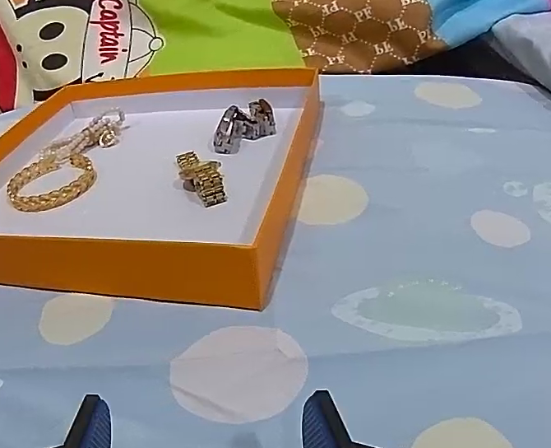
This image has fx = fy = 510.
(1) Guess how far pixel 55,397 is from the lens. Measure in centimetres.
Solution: It's 17.1 cm away.
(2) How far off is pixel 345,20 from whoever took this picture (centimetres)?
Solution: Approximately 46.1 cm.
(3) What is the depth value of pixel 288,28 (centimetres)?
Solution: Pixel 288,28 sits about 49.6 cm away.
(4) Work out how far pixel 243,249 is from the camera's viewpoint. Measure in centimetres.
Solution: I'd say 18.5 cm.
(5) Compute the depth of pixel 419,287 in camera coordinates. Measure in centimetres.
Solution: The depth is 20.5 cm.
